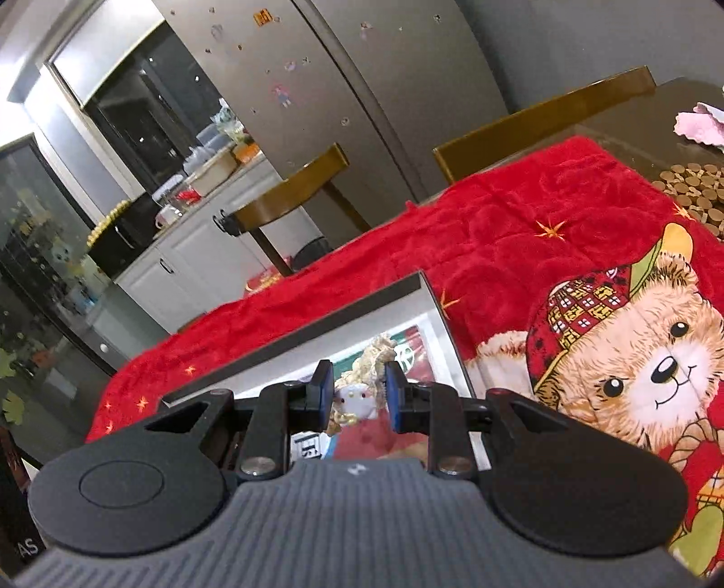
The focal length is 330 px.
Operator: Point (102,358) — depth? Answer in inches. Return JSON.
Robot: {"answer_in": 61.0}
Operator: If I'm looking through this camera, how far away is point (116,468)? Answer in inches. Return JSON.
Robot: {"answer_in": 1.8}
Operator: Need depth of point (489,29) from the camera. Answer in inches. Return JSON.
Robot: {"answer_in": 35.7}
Operator: Less than 30 inches from the camera: is that where point (206,384) is? Return JSON.
Robot: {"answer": true}
Operator: How far away does point (325,299) sit from the point where this was shot? Answer in inches. Return JSON.
Robot: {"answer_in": 14.3}
